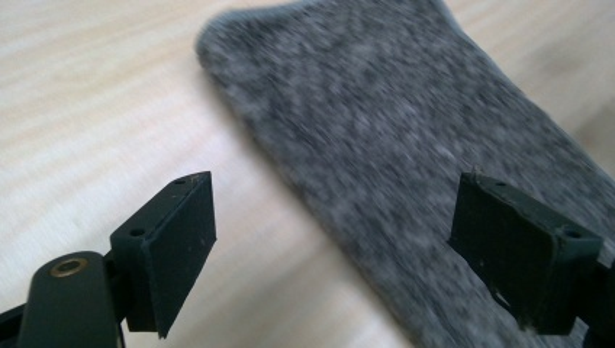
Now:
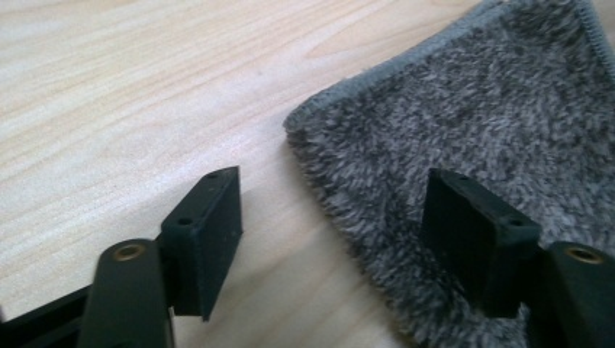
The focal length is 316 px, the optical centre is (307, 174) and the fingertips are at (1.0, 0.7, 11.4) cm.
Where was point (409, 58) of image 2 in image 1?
[292, 7]
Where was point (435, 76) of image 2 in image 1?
[314, 18]
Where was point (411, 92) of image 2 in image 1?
[294, 29]
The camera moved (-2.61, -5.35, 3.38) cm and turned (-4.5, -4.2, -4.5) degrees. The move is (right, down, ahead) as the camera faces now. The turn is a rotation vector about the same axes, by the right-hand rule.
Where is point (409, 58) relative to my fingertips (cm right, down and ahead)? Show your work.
In image 1: (292, 7)
Lens distortion: small
Corrected for the turn = (292, 7) rotated by (4.5, 4.2, 4.5) degrees = (330, -26)
Disparity in y = -26 - 58 = -84 px
Pixels from centre = -26 - 174 = -200 px
Depth = (focal length × move down - pixels from centre × move ahead) / disparity = (316 × (-5.35) - (-200) × 3.38) / (-84) = (-1690.6 - (-676)) / (-84) = -1014.6 / (-84) = 12.1 cm
Right of the camera = (x - centre x) × depth / focal length = (409 - 307) × 12.1 / 316 = 3.9 cm
Down from the camera = (y - centre y) × depth / focal length = (58 - 174) × 12.1 / 316 = -4.4 cm
Offset = (right, down, depth) - fingertips = (3.9, -4.4, 12.1) - (1.0, 0.7, 11.4) = (2.9, -5.1, 0.7) cm
Between the fingers? no
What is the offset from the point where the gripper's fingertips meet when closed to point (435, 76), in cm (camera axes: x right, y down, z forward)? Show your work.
In image 1: (314, 18)
Lens distortion: small
Corrected for the turn = (314, 18) rotated by (4.5, 4.2, 4.5) degrees = (352, -13)
Disparity in y = -13 - 76 = -89 px
Pixels from centre = -13 - 174 = -187 px
Depth = (focal length × move down - pixels from centre × move ahead) / disparity = (316 × (-5.35) - (-187) × 3.38) / (-89) = (-1690.6 - (-632.06)) / (-89) = -1058.54 / (-89) = 11.9 cm
Right of the camera = (x - centre x) × depth / focal length = (435 - 307) × 11.9 / 316 = 4.8 cm
Down from the camera = (y - centre y) × depth / focal length = (76 - 174) × 11.9 / 316 = -3.7 cm
Offset = (right, down, depth) - fingertips = (4.8, -3.7, 11.9) - (1.0, 0.7, 11.4) = (3.8, -4.4, 0.5) cm
Between the fingers? no
